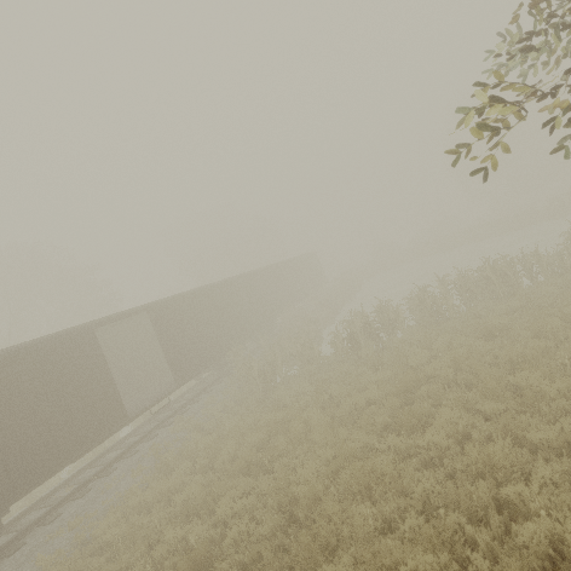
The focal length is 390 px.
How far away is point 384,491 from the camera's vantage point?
700cm

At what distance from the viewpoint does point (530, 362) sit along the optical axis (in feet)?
28.0

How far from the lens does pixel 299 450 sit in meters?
9.88

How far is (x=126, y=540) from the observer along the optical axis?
9.31 meters

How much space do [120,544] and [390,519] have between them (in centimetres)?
631

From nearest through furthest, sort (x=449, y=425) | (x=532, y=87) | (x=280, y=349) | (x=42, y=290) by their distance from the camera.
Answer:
(x=532, y=87)
(x=449, y=425)
(x=280, y=349)
(x=42, y=290)

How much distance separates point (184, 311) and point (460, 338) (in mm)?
12364

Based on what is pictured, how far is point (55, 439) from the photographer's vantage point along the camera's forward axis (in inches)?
467

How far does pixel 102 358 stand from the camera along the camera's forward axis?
1410 cm

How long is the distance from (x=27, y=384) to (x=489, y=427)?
12016 millimetres

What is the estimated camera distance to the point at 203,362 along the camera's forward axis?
62.0 ft

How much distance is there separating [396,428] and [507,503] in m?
3.01

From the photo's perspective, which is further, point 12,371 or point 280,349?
point 280,349

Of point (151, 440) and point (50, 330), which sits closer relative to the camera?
point (151, 440)

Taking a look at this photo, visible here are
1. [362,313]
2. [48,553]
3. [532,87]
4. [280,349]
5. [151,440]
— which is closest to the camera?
[532,87]

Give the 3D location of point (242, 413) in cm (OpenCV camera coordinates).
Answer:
(-145, 439, 1401)

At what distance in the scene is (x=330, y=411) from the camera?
11693mm

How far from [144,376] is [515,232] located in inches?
1266

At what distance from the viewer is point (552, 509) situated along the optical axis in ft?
17.3

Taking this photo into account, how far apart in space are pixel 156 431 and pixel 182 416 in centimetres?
121

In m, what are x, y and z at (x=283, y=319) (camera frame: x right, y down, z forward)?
(-0.06, 2.28, 27.07)

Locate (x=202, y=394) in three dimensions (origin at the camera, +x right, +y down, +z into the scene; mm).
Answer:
(-3902, 5147, 19242)

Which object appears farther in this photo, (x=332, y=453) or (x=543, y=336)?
(x=543, y=336)
